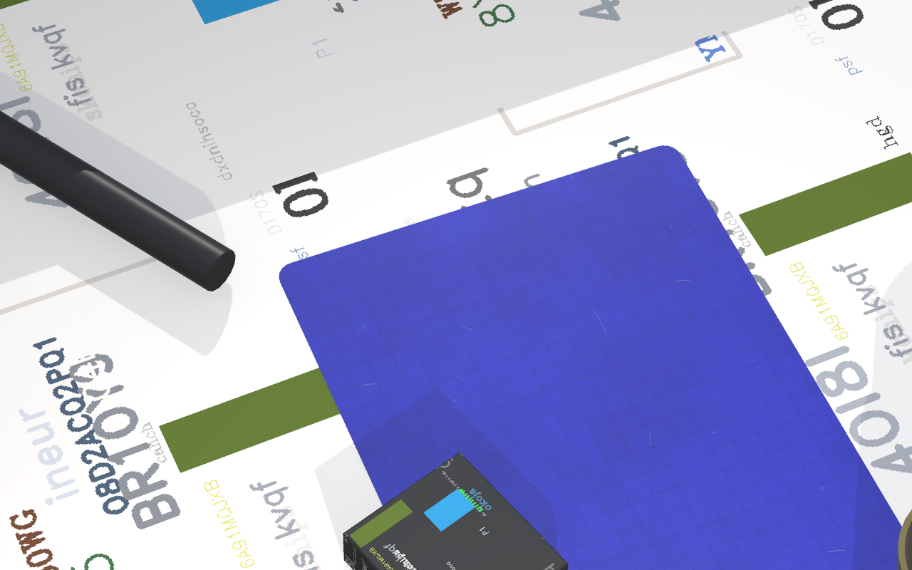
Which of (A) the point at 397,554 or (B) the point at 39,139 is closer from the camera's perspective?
(A) the point at 397,554

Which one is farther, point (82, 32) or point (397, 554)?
point (82, 32)

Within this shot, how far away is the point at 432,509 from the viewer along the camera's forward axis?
4.035ft

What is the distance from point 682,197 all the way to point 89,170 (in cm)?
32.3

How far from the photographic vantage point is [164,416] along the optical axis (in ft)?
4.242

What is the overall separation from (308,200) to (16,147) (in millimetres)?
160

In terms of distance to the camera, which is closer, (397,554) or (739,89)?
(397,554)

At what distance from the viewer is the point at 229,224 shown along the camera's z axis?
53.80 inches

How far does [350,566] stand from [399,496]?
0.043 meters

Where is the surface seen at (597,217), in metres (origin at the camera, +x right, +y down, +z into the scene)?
(0.077, -0.037, 1.372)

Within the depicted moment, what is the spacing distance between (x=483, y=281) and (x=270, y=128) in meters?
0.158

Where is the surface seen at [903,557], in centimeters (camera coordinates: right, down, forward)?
(20.4, 12.4, 115.1)

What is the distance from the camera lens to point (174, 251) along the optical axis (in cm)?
132.8

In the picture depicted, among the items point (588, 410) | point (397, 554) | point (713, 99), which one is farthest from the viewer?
point (713, 99)

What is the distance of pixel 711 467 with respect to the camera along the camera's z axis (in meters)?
1.279

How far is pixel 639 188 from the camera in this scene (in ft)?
4.543

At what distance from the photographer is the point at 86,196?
1348mm

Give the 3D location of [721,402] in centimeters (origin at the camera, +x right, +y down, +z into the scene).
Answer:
(13.7, 6.1, 130.2)

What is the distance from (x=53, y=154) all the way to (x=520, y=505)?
0.323 m

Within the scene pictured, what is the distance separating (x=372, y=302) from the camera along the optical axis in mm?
1337

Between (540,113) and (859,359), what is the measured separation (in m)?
0.233

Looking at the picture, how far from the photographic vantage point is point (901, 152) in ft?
4.602

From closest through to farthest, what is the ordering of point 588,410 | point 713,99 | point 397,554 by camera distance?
1. point 397,554
2. point 588,410
3. point 713,99
